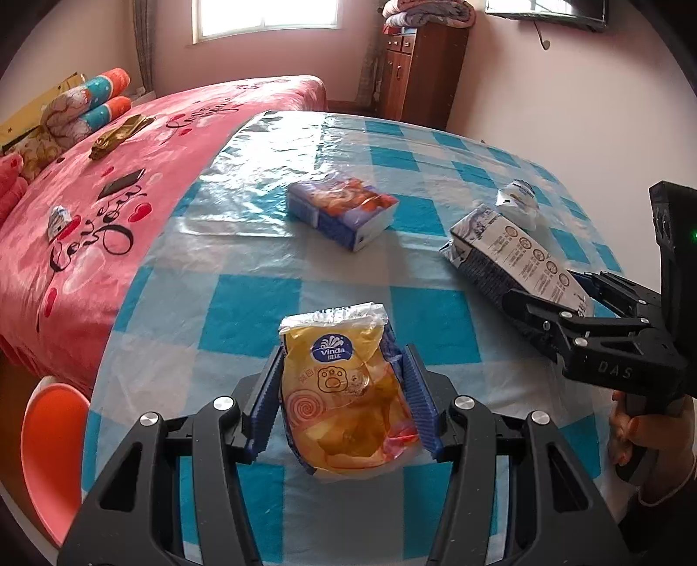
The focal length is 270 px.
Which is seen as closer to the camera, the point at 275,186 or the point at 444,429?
the point at 444,429

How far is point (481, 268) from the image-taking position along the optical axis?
163 millimetres

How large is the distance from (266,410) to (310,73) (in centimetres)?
274.5

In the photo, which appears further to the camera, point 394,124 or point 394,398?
point 394,124

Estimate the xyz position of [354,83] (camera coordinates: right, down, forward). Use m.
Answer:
(0.097, -1.907, 2.014)

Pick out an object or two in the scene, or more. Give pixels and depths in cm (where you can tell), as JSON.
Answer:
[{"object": "purple-and-orange rectangular tissue pack", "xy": [342, 209], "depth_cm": 17.7}, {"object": "crumpled yellow plastic tissue wrapper", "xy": [344, 392], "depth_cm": 9.9}, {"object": "pink bed", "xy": [59, 218]}]

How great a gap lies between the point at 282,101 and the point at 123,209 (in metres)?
0.662

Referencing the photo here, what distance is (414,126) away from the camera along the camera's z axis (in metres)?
0.384

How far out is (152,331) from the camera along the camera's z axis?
0.132 metres

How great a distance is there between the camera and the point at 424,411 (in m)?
0.080

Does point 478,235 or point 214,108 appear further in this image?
point 214,108

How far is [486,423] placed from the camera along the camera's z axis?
0.206ft

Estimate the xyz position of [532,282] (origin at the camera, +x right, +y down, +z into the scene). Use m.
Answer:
(0.126, -0.001, 0.148)

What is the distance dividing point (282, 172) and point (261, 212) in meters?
0.067

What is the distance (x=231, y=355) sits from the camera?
0.437 feet

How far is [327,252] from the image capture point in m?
0.186

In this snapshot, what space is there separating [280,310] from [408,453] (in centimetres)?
10.5

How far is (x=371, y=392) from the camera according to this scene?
0.100 metres
